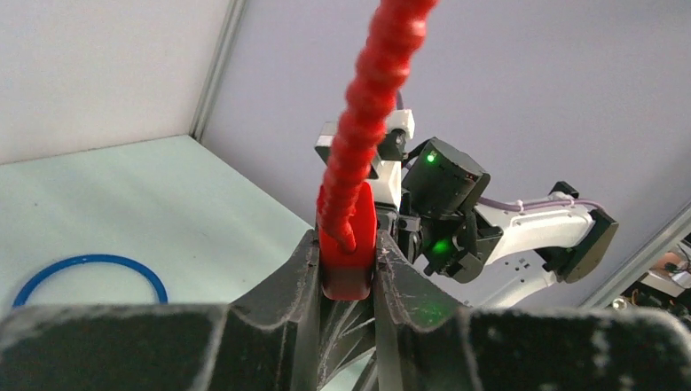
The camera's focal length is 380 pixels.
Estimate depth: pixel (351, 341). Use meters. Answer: approx. 0.26 meters
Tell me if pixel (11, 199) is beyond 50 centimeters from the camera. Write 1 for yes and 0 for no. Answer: 1
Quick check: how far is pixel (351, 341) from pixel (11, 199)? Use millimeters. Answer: approx. 652 millimeters
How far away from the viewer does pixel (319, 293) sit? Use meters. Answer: approx. 0.09 meters
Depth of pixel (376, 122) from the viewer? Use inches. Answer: approx. 3 inches
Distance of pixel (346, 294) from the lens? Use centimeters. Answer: approx. 13 centimeters
